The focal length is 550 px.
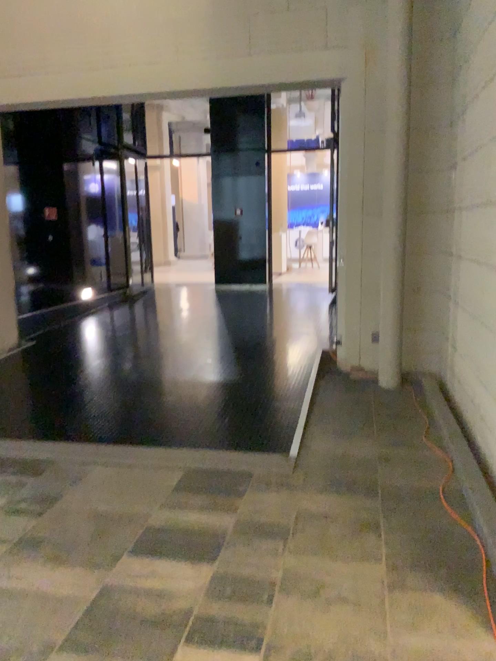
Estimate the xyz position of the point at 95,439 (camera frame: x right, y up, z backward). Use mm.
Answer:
(-1113, -851, -4066)

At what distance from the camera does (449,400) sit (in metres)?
4.67

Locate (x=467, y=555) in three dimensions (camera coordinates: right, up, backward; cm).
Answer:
(104, -109, -260)

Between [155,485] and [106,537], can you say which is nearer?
[106,537]

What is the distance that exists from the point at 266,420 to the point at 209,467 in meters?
0.68

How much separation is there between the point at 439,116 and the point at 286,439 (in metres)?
3.00

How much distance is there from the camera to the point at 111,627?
2.08 meters

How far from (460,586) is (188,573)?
1.19m

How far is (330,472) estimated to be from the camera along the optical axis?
347 centimetres

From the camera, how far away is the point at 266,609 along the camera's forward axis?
7.27 feet

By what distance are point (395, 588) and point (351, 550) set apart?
1.03ft

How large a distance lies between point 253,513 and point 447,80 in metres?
3.66

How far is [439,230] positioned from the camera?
16.1 ft

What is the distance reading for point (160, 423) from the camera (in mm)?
4113

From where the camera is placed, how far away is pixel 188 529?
9.09ft

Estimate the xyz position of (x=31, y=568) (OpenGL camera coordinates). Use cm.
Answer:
(-101, -115, -259)

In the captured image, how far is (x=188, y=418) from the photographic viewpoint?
414 centimetres

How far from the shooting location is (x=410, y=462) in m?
3.62

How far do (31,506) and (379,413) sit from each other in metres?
2.69
